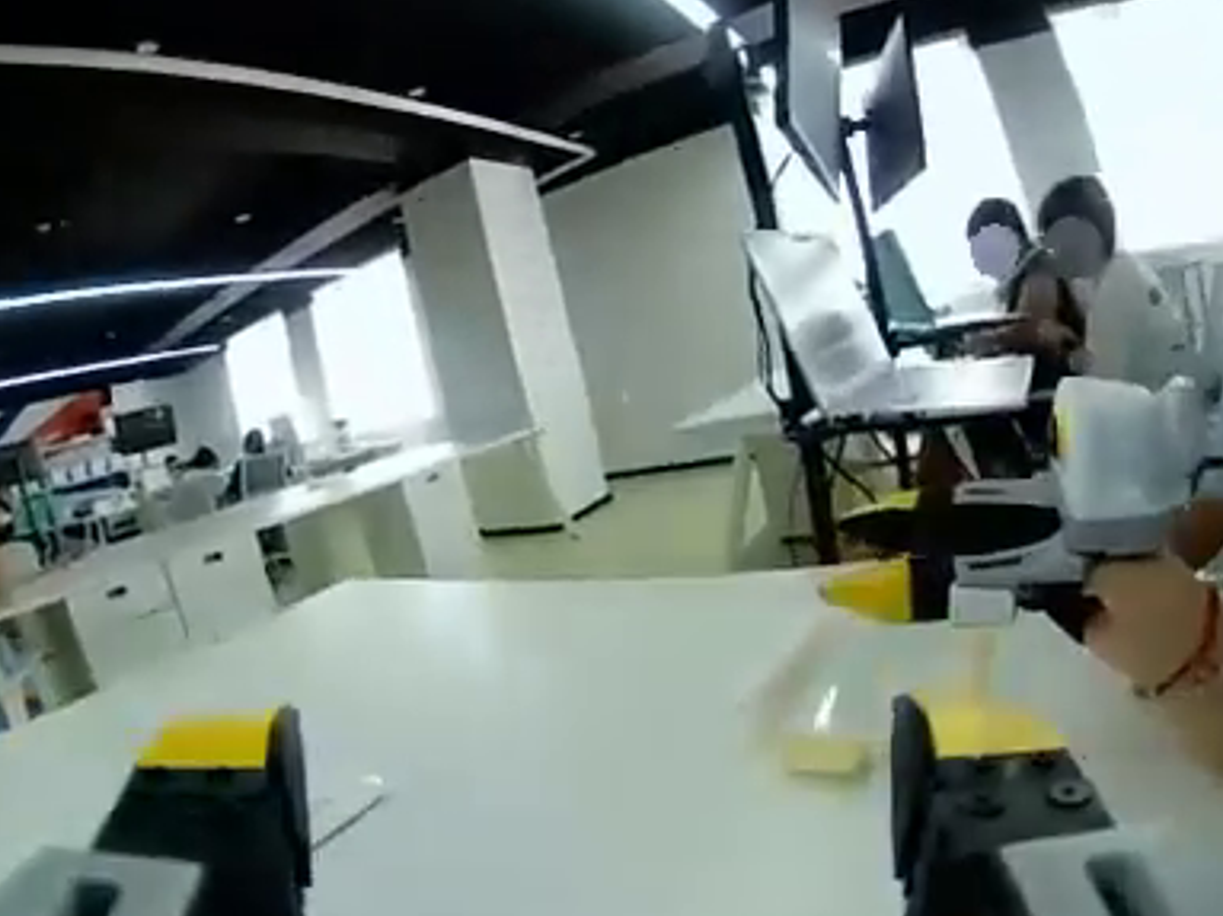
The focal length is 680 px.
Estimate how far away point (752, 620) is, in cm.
61.4
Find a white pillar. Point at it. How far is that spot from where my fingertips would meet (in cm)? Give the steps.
Where the fingertips would meet: pixel (579, 657), depth: about 12.4 cm
White pillar: pixel (502, 355), depth: about 440.2 cm
Forward = object depth - fingertip depth = 440.2 - 12.4 = 427.8 cm
Right of the fingertips: about -58.6 cm
Down from the fingertips: about -32.3 cm
Total distance = sqrt(forward^2 + right^2 + down^2) = sqrt(427.8^2 + (-58.6)^2 + (-32.3)^2) = 433.0 cm
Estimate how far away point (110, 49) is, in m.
1.860
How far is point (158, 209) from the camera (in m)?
3.529
